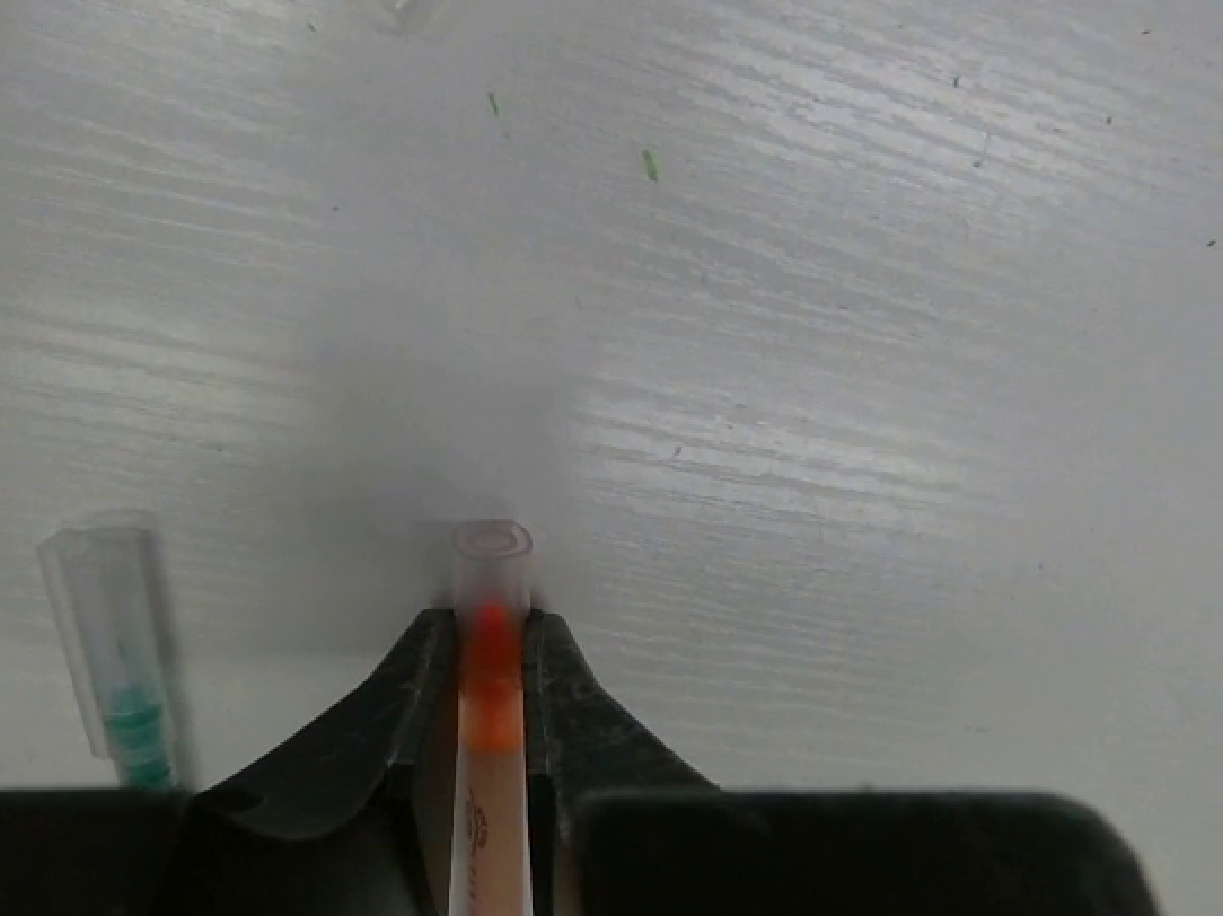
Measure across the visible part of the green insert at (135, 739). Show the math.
Actual span ~ 1.0 cm
Edges: (109, 744), (164, 734)
Apparent span = sqrt((164 - 109)**2 + (744 - 734)**2) = 56 px
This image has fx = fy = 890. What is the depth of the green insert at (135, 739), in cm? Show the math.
Distance = focal length * actual span / apparent span = 890 * 1.0 / 56 = 15.9 cm
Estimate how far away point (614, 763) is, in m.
0.08
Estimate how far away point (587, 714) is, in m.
0.10
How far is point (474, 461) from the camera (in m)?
0.14
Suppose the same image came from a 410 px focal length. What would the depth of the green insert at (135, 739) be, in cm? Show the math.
Distance = focal length * actual span / apparent span = 410 * 1.0 / 56 = 7.3 cm
